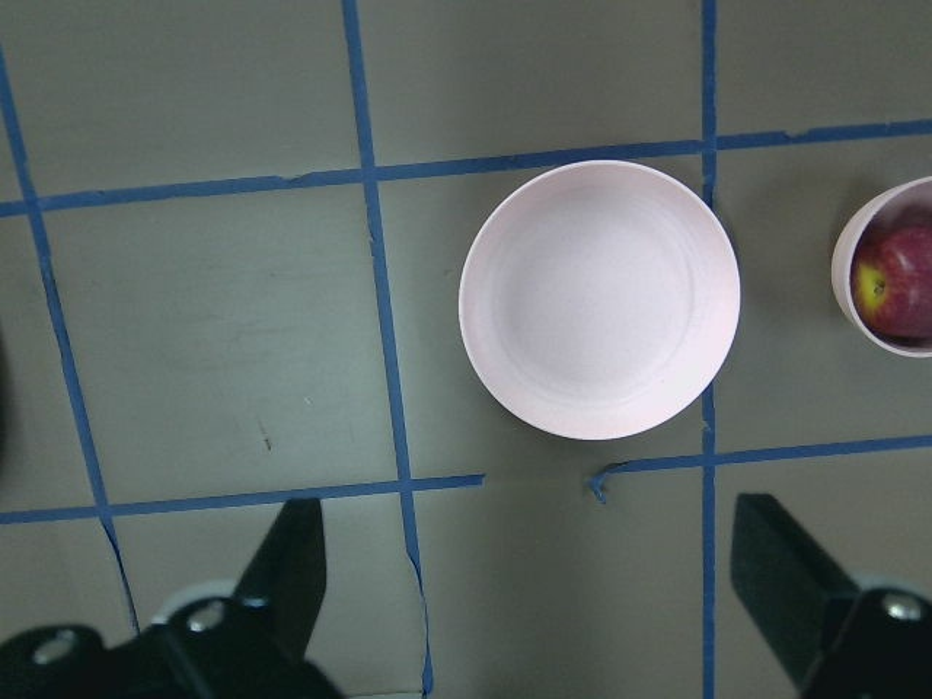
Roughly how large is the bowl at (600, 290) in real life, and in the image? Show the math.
Actual size ≈ 19.7 cm
Edges: (459, 299), (739, 299)
Size in the image = 739 − 459 = 280 px
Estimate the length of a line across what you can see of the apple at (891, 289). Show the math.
Actual size ≈ 7.1 cm
Edges: (891, 230), (891, 335)
Size in the image = 335 − 230 = 105 px
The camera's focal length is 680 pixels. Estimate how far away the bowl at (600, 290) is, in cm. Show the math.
Depth = focal length × actual size ÷ size in the image = 680 × 19.7 ÷ 280 = 47.8 cm
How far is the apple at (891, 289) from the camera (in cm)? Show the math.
Depth = focal length × actual size ÷ size in the image = 680 × 7.1 ÷ 105 = 46.0 cm
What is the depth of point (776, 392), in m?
0.53
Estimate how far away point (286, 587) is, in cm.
11.7
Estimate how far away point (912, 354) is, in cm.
46.1
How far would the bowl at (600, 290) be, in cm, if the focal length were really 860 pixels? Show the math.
Depth = focal length × actual size ÷ size in the image = 860 × 19.7 ÷ 280 = 60.5 cm
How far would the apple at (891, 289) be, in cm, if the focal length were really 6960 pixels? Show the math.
Depth = focal length × actual size ÷ size in the image = 6960 × 7.1 ÷ 105 = 470.6 cm
